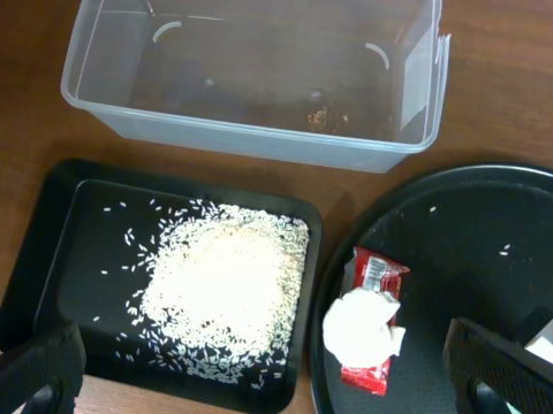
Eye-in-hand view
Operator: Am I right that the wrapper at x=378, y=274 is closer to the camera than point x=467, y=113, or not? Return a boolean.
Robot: true
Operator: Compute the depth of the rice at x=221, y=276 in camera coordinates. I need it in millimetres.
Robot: That's 367 millimetres.
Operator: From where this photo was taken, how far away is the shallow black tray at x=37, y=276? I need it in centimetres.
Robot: Approximately 35.6 centimetres.
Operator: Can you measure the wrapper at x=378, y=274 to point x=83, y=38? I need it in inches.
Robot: Straight line: 13.2 inches.
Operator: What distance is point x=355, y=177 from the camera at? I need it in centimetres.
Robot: Point x=355, y=177 sits about 39.4 centimetres away.
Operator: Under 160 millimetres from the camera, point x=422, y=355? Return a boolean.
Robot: false
